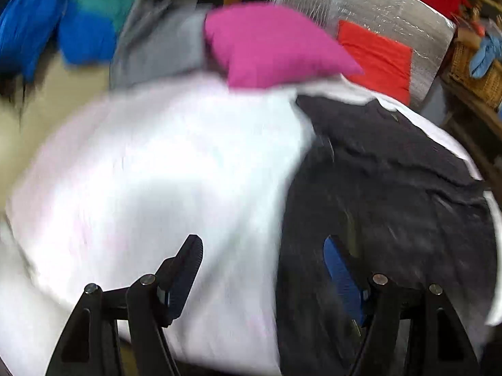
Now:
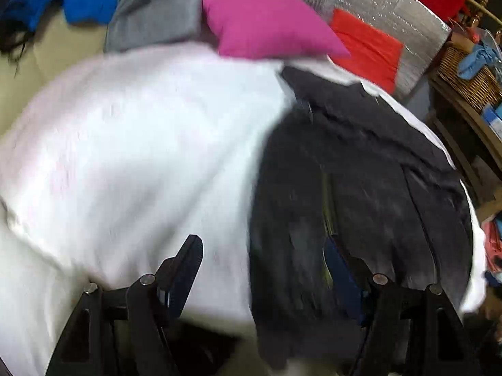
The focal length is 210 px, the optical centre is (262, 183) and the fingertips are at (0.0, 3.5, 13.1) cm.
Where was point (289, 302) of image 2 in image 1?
[316, 357]
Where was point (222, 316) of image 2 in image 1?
[249, 367]
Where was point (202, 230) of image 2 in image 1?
[228, 290]
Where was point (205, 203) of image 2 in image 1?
[228, 267]
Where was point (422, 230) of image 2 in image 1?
[450, 260]
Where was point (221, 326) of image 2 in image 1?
[248, 372]
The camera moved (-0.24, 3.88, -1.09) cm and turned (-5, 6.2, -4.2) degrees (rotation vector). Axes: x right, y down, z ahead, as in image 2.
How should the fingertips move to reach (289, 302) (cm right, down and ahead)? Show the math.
Match in image 1: (316, 357)
Lens distortion: too large to triangulate
Estimated depth ≈ 16.0 cm
Right of the camera ≈ 2.4 cm
Down from the camera ≈ 10.4 cm
From the fingertips = (right, down, depth) - fingertips = (2.4, 10.4, 16.0) - (0.0, 3.5, 13.1) = (2.4, 6.9, 2.9) cm
Between the fingers? no
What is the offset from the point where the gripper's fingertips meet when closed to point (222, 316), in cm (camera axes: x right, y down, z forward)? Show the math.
Match in image 1: (249, 367)
Lens distortion: too large to triangulate
Estimated depth ≈ 15.8 cm
Right of the camera ≈ -3.6 cm
Down from the camera ≈ 12.0 cm
From the fingertips = (right, down, depth) - fingertips = (-3.6, 12.0, 15.8) - (0.0, 3.5, 13.1) = (-3.6, 8.5, 2.7) cm
Between the fingers? no
